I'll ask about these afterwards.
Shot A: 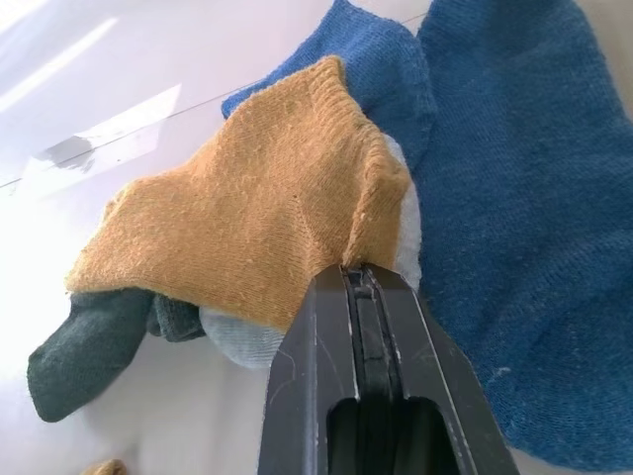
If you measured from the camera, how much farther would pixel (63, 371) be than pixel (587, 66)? It's 0.025 m farther away.
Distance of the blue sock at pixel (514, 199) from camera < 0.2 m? Yes
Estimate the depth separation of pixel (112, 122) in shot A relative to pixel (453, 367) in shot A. Approximately 0.261 m.
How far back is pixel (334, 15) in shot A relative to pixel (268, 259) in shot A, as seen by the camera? Around 0.062 m, I think.
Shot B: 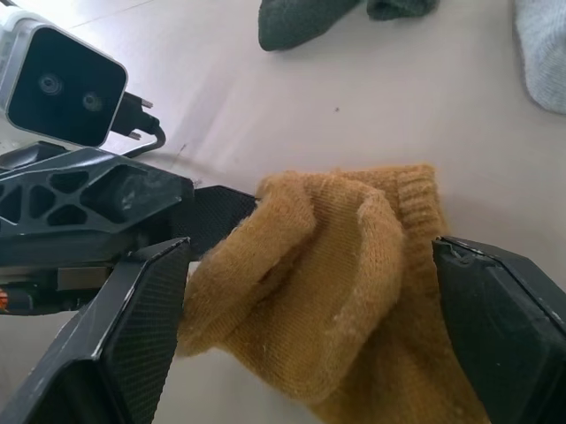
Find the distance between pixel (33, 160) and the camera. I'd estimate 0.120 m.
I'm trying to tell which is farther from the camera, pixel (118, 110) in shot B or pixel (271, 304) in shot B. Probably pixel (118, 110) in shot B.
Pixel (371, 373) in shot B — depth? 0.100 m from the camera.
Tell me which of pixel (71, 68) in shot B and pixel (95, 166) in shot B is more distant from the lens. That would be pixel (71, 68) in shot B.
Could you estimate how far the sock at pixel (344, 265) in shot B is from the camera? 0.103 m or so.
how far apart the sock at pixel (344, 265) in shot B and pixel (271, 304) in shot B Looks like 0.028 m.
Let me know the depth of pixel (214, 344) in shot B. Close to 0.108 m.
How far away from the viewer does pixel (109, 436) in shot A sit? The camera is 0.169 m from pixel (109, 436) in shot A.
